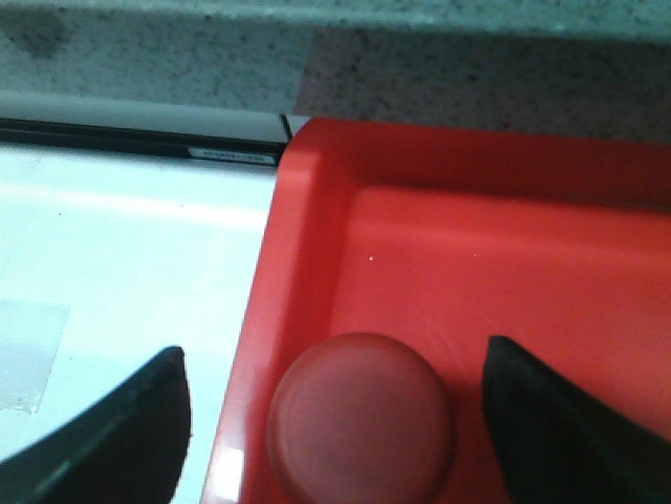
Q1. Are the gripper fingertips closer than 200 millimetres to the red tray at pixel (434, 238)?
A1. yes

